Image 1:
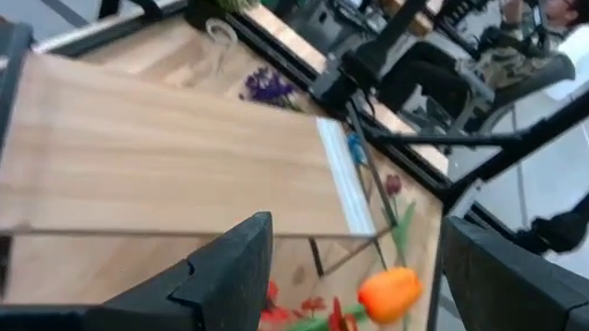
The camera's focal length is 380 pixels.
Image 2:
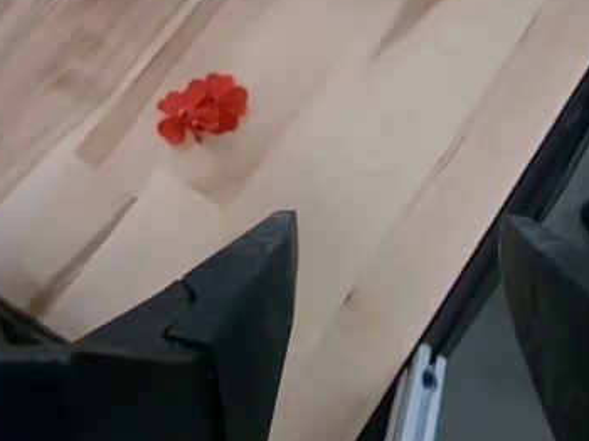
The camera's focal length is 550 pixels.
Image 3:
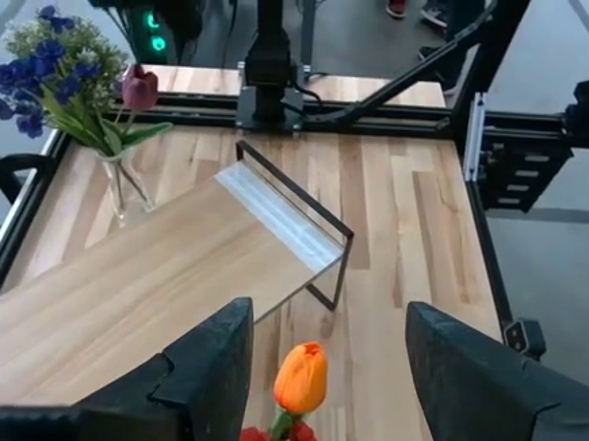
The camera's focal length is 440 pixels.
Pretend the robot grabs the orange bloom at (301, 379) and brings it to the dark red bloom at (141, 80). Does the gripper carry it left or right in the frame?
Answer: Left.
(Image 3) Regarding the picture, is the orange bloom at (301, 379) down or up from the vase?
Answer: Down.
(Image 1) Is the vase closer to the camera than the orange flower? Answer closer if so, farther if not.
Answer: Farther.
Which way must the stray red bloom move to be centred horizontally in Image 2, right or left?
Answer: Right.
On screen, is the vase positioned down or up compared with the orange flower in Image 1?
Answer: Up.
